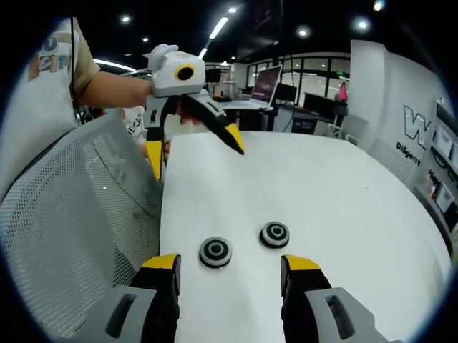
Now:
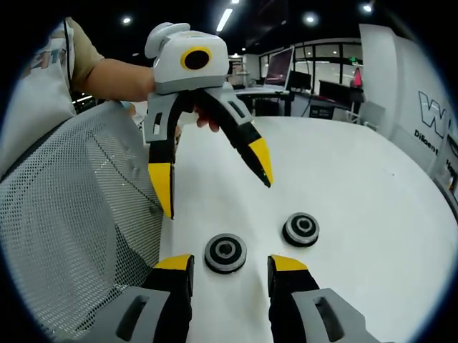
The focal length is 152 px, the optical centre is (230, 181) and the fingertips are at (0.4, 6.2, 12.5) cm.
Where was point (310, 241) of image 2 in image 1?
[281, 243]
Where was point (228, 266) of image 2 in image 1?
[218, 261]
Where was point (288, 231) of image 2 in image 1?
[264, 236]
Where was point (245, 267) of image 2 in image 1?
[231, 263]
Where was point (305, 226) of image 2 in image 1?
[277, 232]
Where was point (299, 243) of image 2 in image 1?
[273, 245]
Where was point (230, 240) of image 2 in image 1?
[219, 242]
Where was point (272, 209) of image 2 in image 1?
[251, 217]
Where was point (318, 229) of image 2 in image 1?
[289, 234]
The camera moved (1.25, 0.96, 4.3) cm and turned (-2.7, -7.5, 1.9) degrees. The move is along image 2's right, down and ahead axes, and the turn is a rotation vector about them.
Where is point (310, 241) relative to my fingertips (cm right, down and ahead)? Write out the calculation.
Match in image 1: (281, 243)
Lens distortion: too large to triangulate
Depth ≈ 14.0 cm
Right of the camera ≈ 8.7 cm
Down from the camera ≈ 6.5 cm
Offset = (right, down, depth) - fingertips = (8.7, 6.5, 14.0) - (0.4, 6.2, 12.5) = (8.3, 0.3, 1.5) cm
Would the fingertips close on that exact spot? no
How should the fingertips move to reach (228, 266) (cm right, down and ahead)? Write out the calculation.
Match in image 1: (218, 261)
Lens distortion: significant, but it mostly cancels in the depth
Corrected for the turn = (218, 261) rotated by (2.7, 7.5, -1.9) degrees = (240, 252)
Parallax in y = 252 - 266 = -14 px
Pixels from centre = 252 - 181 = 71 px
Depth = (focal length * move down - pixels from centre * move ahead) / parallax = (152 * 0.96 - 71 * 4.3) / (-14) = (145.92 - 305.3) / (-14) = -159.38 / (-14) = 11.4 cm
Right of the camera ≈ -0.2 cm
Down from the camera ≈ 7.2 cm
Offset = (right, down, depth) - fingertips = (-0.2, 7.2, 11.4) - (0.4, 6.2, 12.5) = (-0.6, 1.0, -1.1) cm
Would the fingertips close on that exact spot? yes
